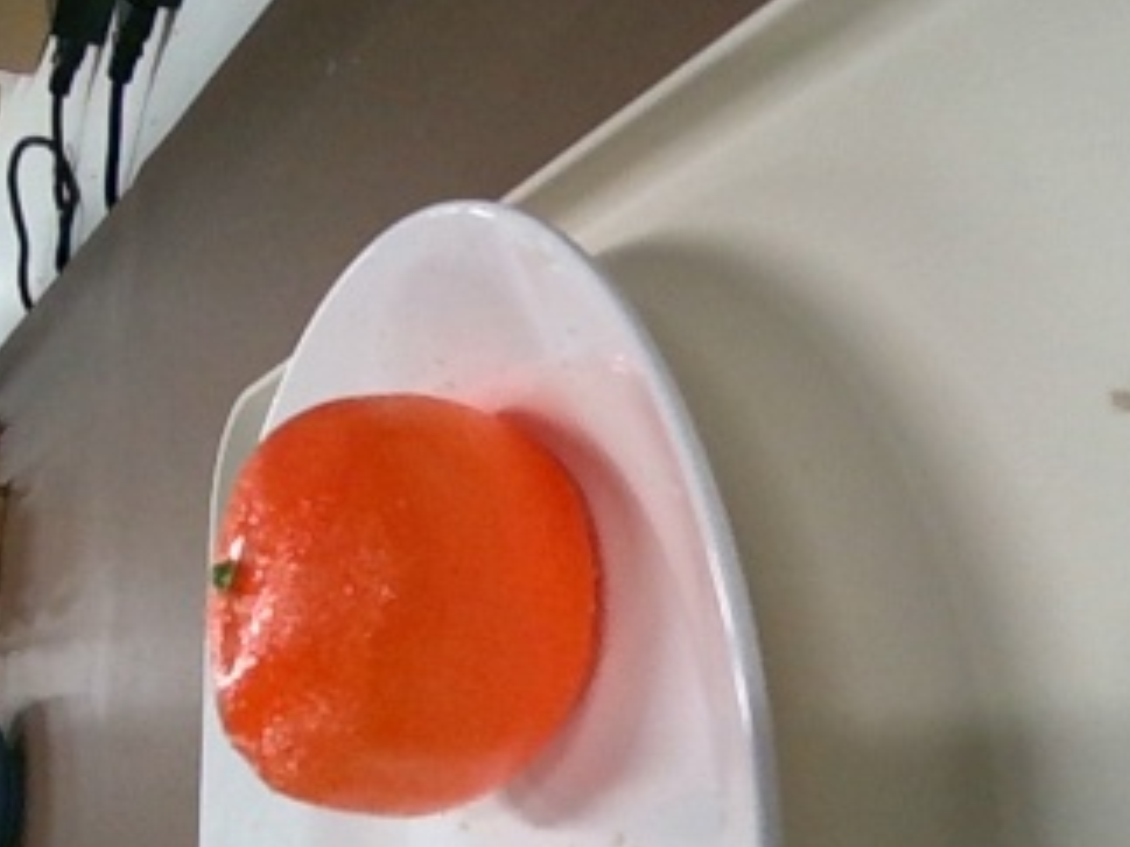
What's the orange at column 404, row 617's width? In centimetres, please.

It's about 6.5 centimetres across.

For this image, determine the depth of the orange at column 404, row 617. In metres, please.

Its depth is about 0.215 metres.

